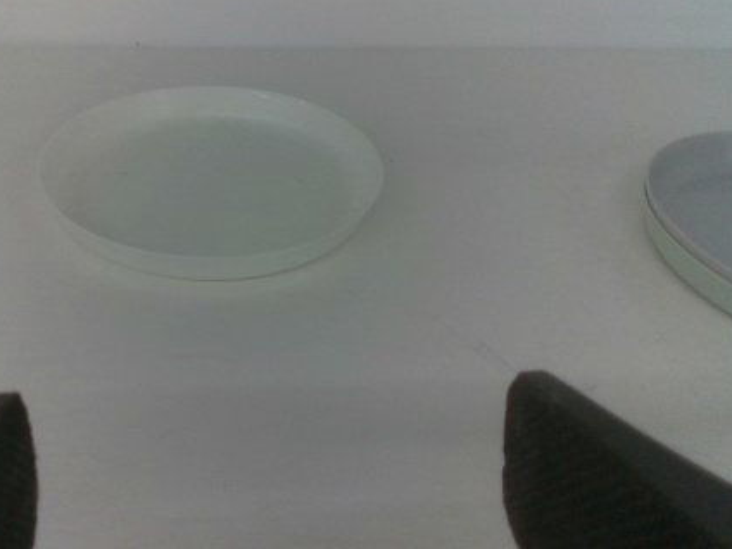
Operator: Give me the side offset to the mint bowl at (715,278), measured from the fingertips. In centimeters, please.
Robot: Right by 20.8 cm
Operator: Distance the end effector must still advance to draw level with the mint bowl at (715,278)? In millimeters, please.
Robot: 229 mm
